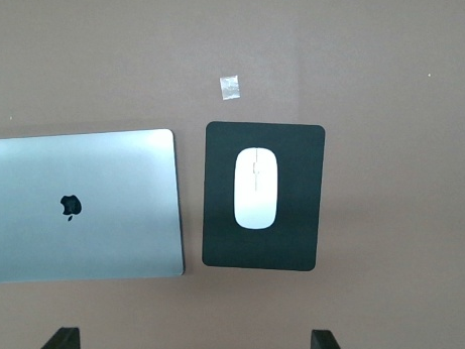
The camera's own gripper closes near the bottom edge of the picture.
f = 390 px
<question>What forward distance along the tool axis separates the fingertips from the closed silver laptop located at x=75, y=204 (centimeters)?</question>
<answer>Around 39.8 cm forward.</answer>
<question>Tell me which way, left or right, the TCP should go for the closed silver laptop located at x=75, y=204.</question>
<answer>Looks like left.</answer>
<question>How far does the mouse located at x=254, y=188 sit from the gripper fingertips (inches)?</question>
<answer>Something like 15.6 in.</answer>
